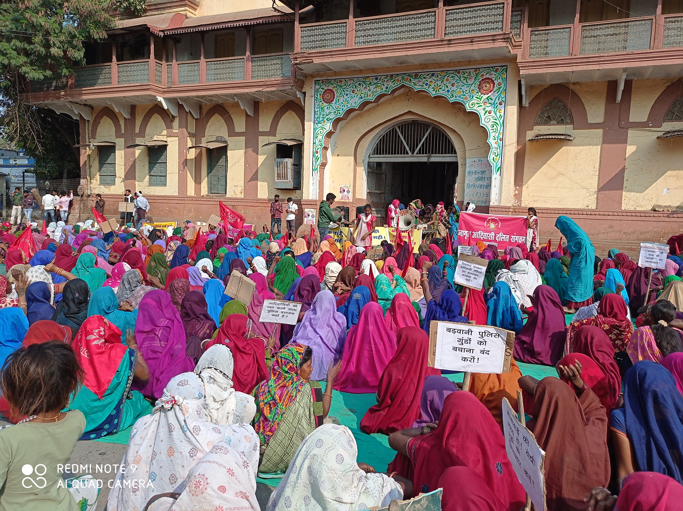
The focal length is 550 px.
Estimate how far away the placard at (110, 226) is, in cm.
1030.0
